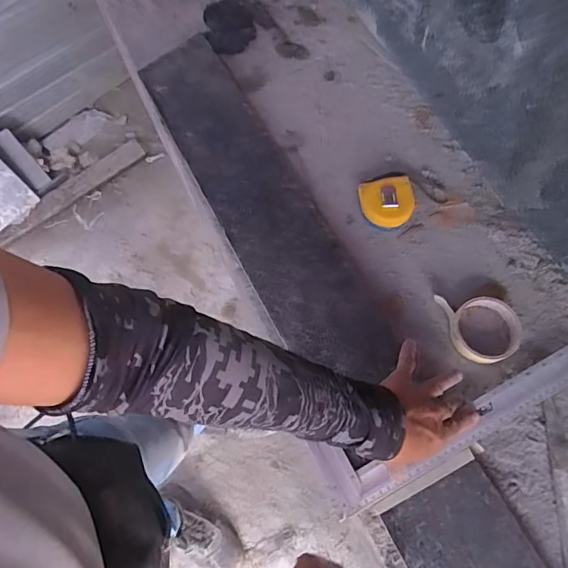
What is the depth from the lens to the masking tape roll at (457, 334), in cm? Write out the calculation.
Edge pixels: (433, 295), (518, 348)
Actual size parallel to the image plane ≈ 13.1 cm
Size in the image = sqrt((518 - 433)^2 + (348 - 295)^2) = 100 px
Focal length ≈ 460 px
Depth = focal length * actual size / size in the image = 460 * 13.1 / 100 = 60.3 cm
